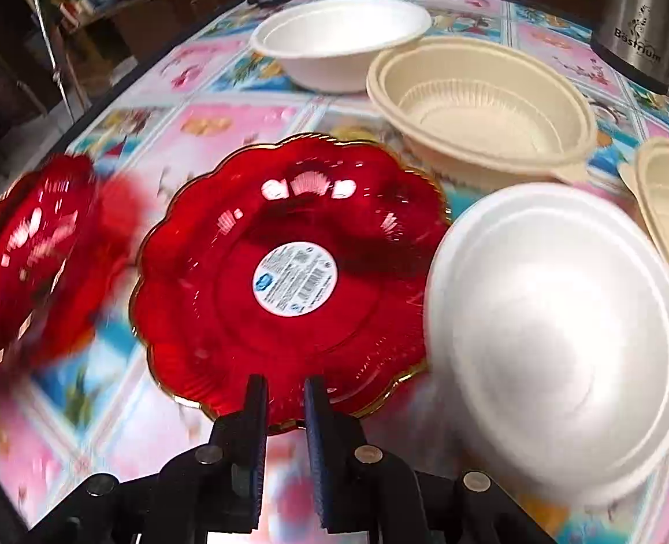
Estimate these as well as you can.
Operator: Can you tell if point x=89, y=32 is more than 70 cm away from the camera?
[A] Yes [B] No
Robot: A
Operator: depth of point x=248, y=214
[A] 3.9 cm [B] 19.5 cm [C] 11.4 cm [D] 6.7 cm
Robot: B
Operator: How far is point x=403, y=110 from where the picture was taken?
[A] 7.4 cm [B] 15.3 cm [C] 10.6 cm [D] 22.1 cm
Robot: D
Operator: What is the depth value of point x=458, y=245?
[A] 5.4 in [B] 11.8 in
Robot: A
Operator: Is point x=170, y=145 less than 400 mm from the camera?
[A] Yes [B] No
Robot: A
